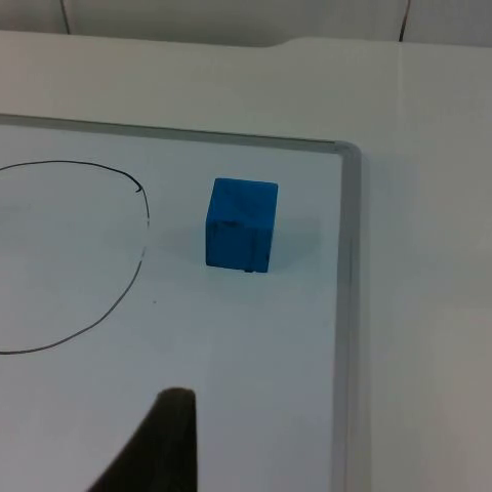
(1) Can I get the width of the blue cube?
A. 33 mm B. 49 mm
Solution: B.
